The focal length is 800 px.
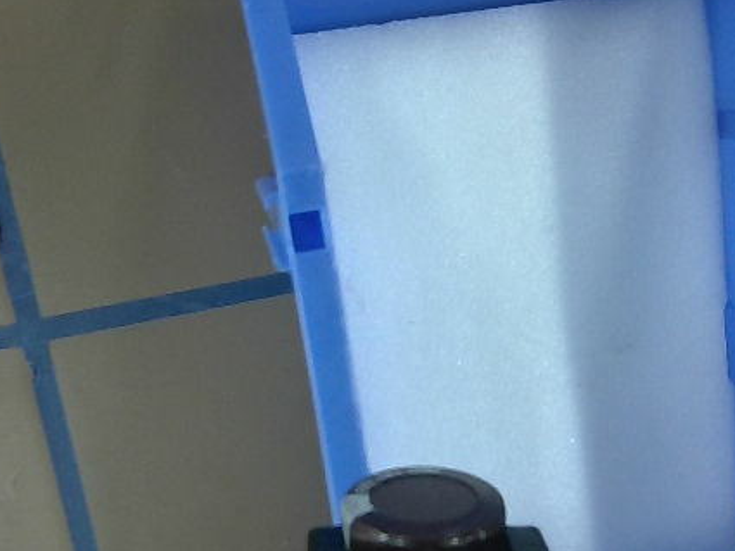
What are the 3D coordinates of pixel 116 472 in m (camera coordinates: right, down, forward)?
(-0.108, 0.085, 0.345)

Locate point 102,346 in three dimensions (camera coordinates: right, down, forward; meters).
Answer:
(-0.111, 0.030, 0.334)

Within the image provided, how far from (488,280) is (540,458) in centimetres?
8.7

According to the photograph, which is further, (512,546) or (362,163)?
(362,163)

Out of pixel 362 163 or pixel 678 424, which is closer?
pixel 362 163

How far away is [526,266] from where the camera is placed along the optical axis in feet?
1.147

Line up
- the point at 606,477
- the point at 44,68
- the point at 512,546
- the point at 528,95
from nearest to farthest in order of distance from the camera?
the point at 512,546 → the point at 44,68 → the point at 528,95 → the point at 606,477

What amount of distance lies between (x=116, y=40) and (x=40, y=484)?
188mm

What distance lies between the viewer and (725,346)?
37.2 cm

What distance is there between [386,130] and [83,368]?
0.161 m

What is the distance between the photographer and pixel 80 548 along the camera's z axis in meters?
0.348

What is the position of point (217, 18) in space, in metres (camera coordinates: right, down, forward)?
(-0.060, -0.103, 0.319)

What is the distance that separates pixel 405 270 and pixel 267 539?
13.8 cm

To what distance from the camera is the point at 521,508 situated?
36.5 centimetres

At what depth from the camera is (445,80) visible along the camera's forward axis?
1.086 feet

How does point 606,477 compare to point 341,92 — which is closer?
point 341,92

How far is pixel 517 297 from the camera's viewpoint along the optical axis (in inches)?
13.82

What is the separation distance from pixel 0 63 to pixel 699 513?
36.8cm

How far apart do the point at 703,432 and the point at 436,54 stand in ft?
0.710

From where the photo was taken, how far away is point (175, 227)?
331 mm

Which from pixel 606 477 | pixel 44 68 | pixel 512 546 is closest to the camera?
pixel 512 546

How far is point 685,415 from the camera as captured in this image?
0.374m

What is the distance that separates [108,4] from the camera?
31.2 cm
